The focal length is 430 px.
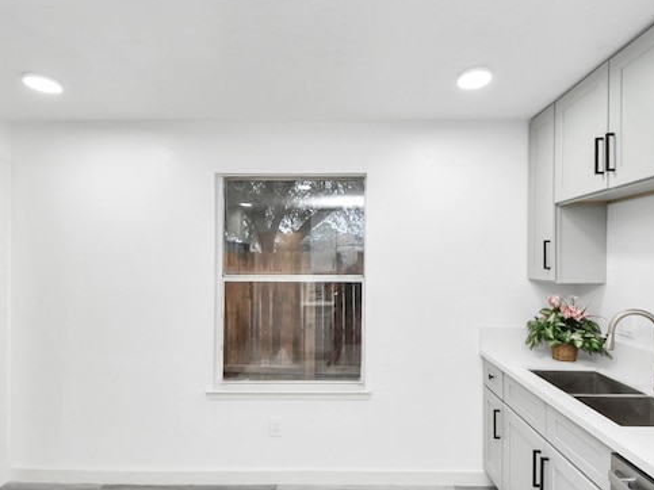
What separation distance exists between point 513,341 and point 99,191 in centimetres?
280

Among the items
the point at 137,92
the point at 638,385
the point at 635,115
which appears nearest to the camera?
the point at 635,115

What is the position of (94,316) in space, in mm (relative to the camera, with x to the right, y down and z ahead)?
(-1487, 457, 2839)

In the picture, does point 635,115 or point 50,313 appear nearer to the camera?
point 635,115

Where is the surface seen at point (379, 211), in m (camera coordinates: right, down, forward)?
(0.34, -0.21, 2.75)

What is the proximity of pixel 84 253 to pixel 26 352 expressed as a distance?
744mm

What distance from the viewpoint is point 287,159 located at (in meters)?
2.80

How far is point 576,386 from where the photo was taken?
218 cm

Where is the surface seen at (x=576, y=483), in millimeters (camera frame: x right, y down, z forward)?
(945, 905, 1586)

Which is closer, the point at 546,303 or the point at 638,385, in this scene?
the point at 638,385

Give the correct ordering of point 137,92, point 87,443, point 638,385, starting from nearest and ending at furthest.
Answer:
1. point 638,385
2. point 137,92
3. point 87,443

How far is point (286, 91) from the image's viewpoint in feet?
7.48

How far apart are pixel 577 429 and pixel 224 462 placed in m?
2.12

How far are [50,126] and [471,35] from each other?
8.62 ft

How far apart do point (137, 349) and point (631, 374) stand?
2.84 m

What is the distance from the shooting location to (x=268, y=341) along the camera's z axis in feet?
9.67

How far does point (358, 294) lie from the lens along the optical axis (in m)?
2.89

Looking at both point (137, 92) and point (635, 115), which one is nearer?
point (635, 115)

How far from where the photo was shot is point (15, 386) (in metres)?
2.87

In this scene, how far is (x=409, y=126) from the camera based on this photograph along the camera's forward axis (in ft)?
8.99

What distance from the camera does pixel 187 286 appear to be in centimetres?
281

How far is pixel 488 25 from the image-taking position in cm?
160

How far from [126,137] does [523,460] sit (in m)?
2.95
